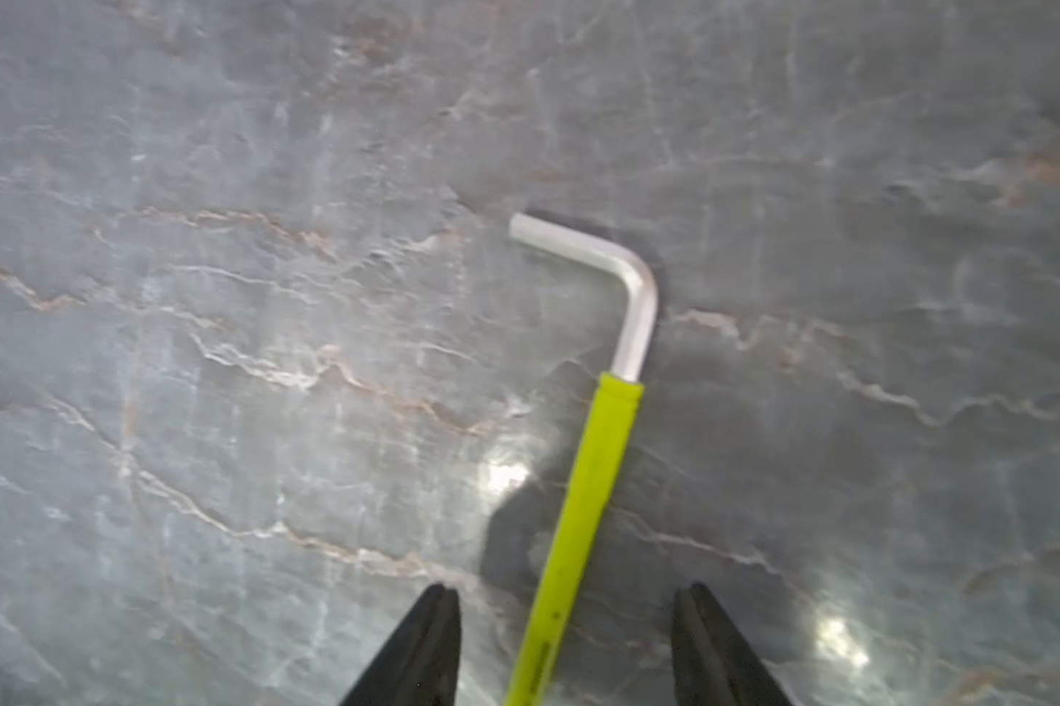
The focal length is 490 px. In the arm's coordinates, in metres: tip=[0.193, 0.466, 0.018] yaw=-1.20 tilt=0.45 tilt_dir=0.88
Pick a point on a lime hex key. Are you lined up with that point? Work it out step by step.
Lime hex key: at (588, 250)
Going straight down, the gripper lands at: (562, 613)
Error right in the picture ≈ 0.004 m
Error up in the picture ≈ 0.067 m
Picture right, in the arm's axes = (cos(yaw), sin(yaw)) = (cos(-1.20), sin(-1.20)) = (0.362, -0.932)
Picture up, in the arm's axes = (-sin(yaw), cos(yaw)) = (0.932, 0.362)
Move = error right · picture right + error up · picture up = 0.004 · (0.362, -0.932) + 0.067 · (0.932, 0.362) = (0.064, 0.021) m
Target = tip + move = (0.193, 0.466) + (0.064, 0.021) = (0.257, 0.487) m
Length of the move = √(0.064² + 0.021²) = 0.067 m
Lined up (within 0.02 m)? 0.067 ≥ 0.02, so no
